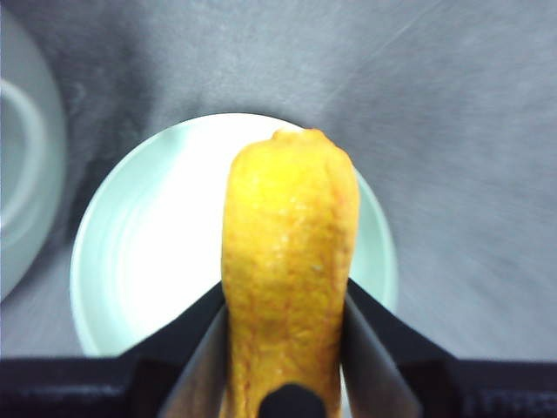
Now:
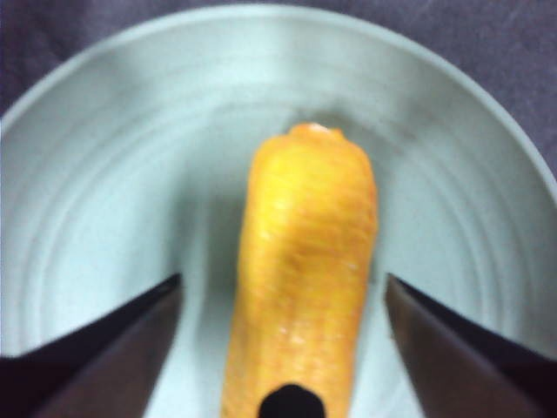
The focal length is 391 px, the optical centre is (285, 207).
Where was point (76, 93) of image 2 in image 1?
[156, 149]
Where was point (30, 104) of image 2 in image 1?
[136, 154]
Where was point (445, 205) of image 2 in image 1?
hidden
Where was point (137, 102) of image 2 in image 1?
[182, 154]
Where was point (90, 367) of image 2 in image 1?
on the gripper
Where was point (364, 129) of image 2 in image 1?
hidden
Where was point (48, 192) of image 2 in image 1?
[135, 197]
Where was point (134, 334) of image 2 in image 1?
on the gripper
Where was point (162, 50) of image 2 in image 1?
[198, 131]
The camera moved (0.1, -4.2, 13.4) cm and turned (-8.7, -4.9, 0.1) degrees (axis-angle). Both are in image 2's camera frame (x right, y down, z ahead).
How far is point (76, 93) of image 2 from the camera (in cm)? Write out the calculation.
In image 1: (156, 149)
Lens distortion: small
Without the rotation = (156, 149) rotated by (8.7, 4.9, -0.1) degrees = (188, 89)
Shift in x = 188 − 76 = 112 px
Pixels from centre = 188 − 285 = -97 px
Depth = (focal length × move right − pixels from centre × move ahead) / shift = (391 × 0.1 − (-97) × 13.4) / 112 = (39.1 − (-1299.8)) / 112 = 1338.9 / 112 = 12.0 cm
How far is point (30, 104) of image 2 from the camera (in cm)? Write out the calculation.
In image 1: (136, 154)
Lens distortion: small
Without the rotation = (136, 154) rotated by (8.7, 4.9, -0.1) degrees = (169, 94)
Shift in x = 169 − 30 = 139 px
Pixels from centre = 169 − 285 = -116 px
Depth = (focal length × move right − pixels from centre × move ahead) / shift = (391 × 0.1 − (-116) × 13.4) / 139 = (39.1 − (-1554.4)) / 139 = 1593.5 / 139 = 11.5 cm
